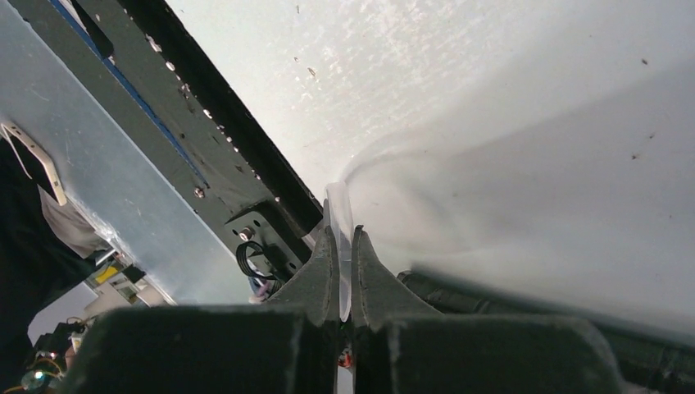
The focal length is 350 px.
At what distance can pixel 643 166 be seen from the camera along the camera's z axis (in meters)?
0.106

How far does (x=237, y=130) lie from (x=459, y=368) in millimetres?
211

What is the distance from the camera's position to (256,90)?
0.589 ft

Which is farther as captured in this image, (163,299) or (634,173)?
(163,299)

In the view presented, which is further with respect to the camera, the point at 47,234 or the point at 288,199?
the point at 47,234

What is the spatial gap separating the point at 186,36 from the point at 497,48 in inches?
6.43

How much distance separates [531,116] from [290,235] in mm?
173

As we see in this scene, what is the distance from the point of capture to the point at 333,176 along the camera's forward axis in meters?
0.188

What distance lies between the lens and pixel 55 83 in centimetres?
31.2

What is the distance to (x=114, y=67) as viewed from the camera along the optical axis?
0.787ft

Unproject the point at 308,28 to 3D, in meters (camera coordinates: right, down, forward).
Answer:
(-0.017, -0.067, 0.141)

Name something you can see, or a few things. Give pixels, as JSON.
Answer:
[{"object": "thin white lip", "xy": [342, 217]}]

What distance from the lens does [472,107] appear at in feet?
0.407

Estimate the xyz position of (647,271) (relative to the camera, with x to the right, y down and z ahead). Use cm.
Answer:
(10.6, 2.6, 12.4)

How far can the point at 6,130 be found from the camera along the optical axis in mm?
488

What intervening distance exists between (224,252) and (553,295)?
0.275 metres

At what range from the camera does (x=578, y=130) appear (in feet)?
0.360

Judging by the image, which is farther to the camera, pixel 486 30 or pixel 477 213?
pixel 477 213
